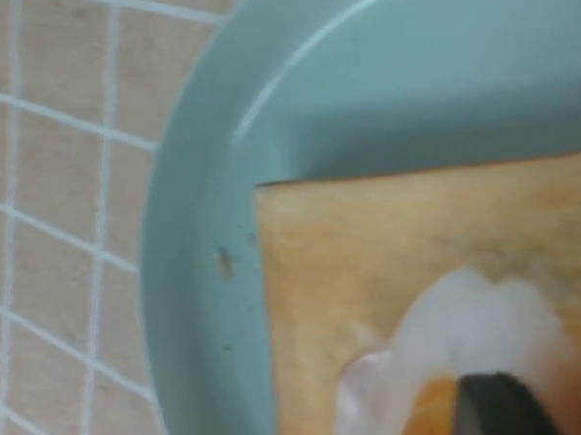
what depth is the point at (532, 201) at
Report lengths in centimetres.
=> Maybe 16.9 centimetres.
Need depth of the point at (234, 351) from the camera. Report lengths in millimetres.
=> About 248 millimetres.
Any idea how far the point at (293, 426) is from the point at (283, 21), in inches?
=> approx 3.8 inches
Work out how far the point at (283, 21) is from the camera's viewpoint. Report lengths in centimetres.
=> Around 21.3 centimetres.
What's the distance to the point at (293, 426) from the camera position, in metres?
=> 0.209 metres.
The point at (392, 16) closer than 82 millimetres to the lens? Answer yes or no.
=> no
